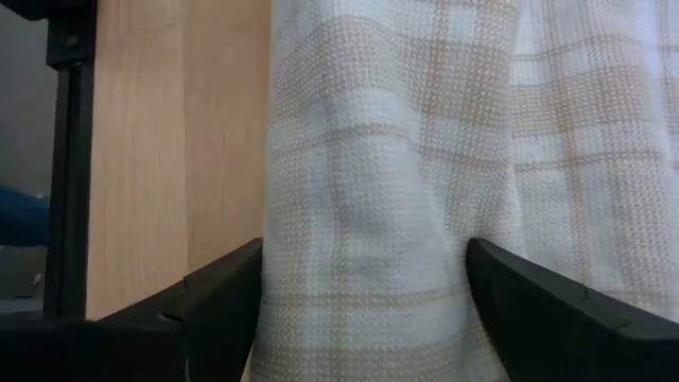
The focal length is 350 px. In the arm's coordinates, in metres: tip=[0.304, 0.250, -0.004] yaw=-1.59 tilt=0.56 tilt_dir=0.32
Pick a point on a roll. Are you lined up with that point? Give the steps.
Roll: at (365, 212)
Going straight down, the gripper lands at: (373, 251)
Offset right in the image ≈ 0.001 m
Offset up in the image ≈ 0.010 m
Image right, in the arm's axes = (cos(yaw), sin(yaw)) = (cos(-1.59), sin(-1.59)) = (-0.019, -1.000)
Image up, in the arm's axes = (-sin(yaw), cos(yaw)) = (1.000, -0.019)
Move = offset right × image right + offset up × image up = 0.001 × (-0.019, -1.000) + 0.010 × (1.000, -0.019) = (0.010, -0.001) m
Goal = tip + move = (0.304, 0.250) + (0.010, -0.001) = (0.314, 0.249) m
Length of the move = √(0.010² + (-0.001)²) = 0.010 m
Lined up (within 0.02 m)? 0.010 < 0.02, so yes
